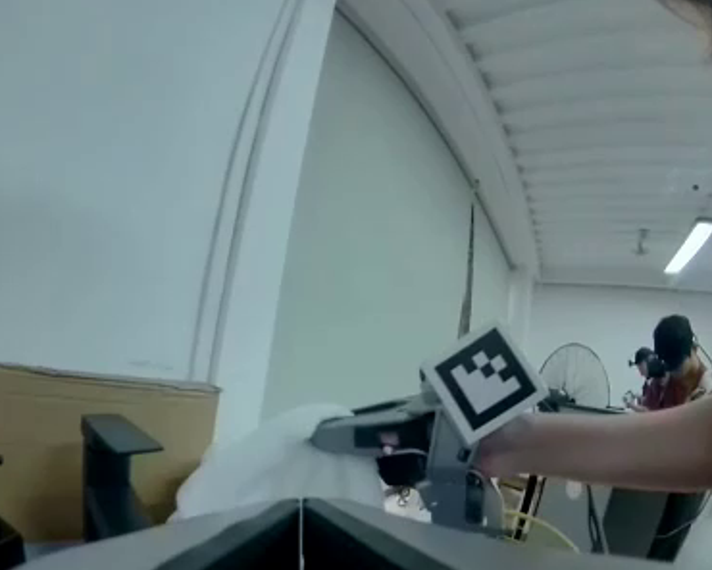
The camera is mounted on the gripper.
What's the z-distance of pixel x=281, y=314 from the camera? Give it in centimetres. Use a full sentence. Looking through the camera, pixel x=281, y=314 is about 69 cm away.
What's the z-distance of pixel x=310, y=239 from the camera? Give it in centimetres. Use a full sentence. Looking through the camera, pixel x=310, y=239 is about 81 cm away.
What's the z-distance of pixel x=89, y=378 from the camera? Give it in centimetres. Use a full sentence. Looking through the camera, pixel x=89, y=378 is about 23 cm away.
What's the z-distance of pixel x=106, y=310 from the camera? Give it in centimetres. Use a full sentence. Looking through the camera, pixel x=106, y=310 is about 28 cm away.
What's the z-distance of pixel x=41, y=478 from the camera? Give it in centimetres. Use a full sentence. Looking through the camera, pixel x=41, y=478 is about 15 cm away.
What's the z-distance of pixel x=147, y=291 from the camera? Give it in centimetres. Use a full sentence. Looking through the camera, pixel x=147, y=291 is about 32 cm away.
